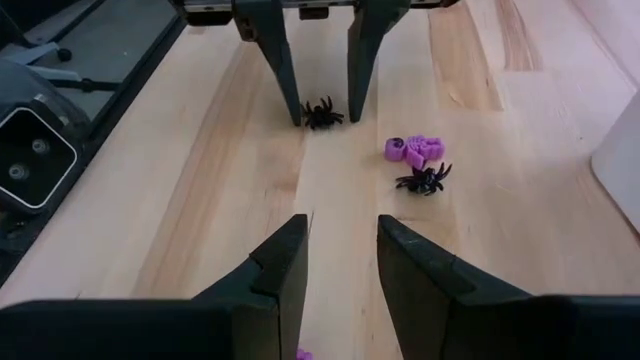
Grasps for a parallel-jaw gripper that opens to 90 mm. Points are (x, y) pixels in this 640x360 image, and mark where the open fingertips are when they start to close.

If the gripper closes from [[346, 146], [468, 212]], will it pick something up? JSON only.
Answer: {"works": false, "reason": "slips"}

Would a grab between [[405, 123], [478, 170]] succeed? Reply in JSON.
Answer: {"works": false, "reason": "slips"}

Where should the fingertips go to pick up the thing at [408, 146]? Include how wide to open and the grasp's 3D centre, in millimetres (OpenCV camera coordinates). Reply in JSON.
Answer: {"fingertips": [[363, 131], [479, 197]], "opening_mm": 81, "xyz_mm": [60, -10, 198]}

